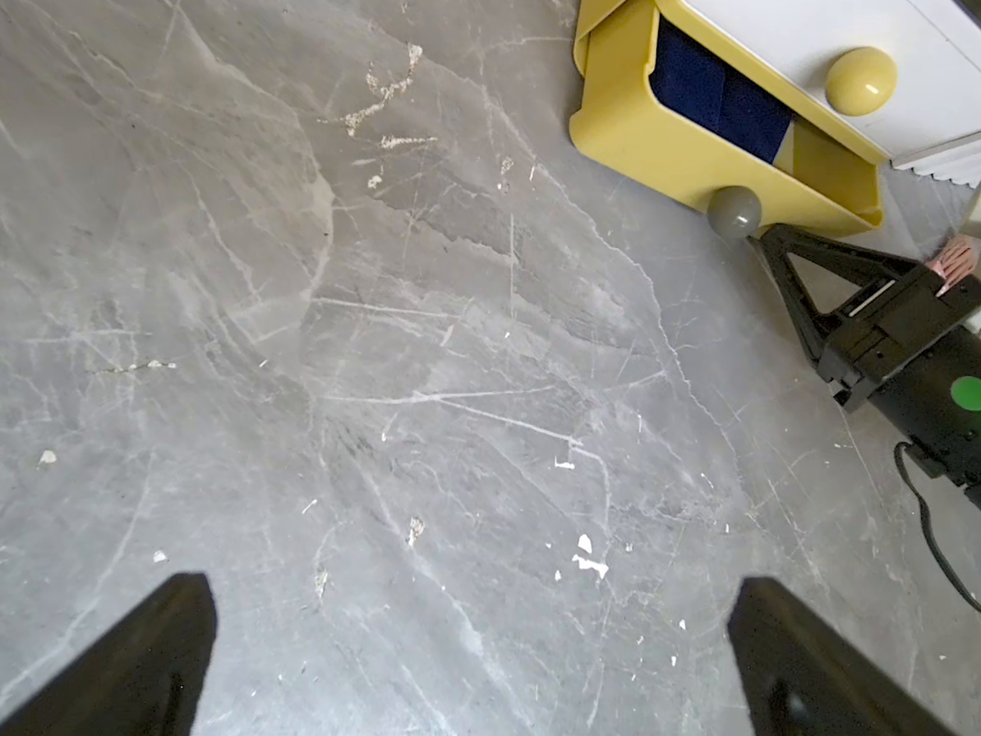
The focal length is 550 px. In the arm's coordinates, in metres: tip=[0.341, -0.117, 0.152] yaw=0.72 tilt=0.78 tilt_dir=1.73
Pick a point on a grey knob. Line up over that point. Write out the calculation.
Grey knob: at (734, 213)
Where the gripper would land: (294, 486)
Offset right in the picture ≈ 0.232 m
Offset up in the picture ≈ 0.130 m
Picture right, in the arm's axes = (cos(yaw), sin(yaw)) = (cos(0.72), sin(0.72)) = (0.752, 0.659)
Picture up, in the arm's axes = (-sin(yaw), cos(yaw)) = (-0.659, 0.752)
Move = offset right × picture right + offset up × picture up = 0.232 × (0.752, 0.659) + 0.130 × (-0.659, 0.752) = (0.089, 0.251) m
New position = tip + move = (0.341, -0.117) + (0.089, 0.251) = (0.430, 0.134) m
Length of the move = √(0.089² + 0.251²) = 0.266 m
Lined up already (within 0.02 m)? 0.266 ≥ 0.02, so no
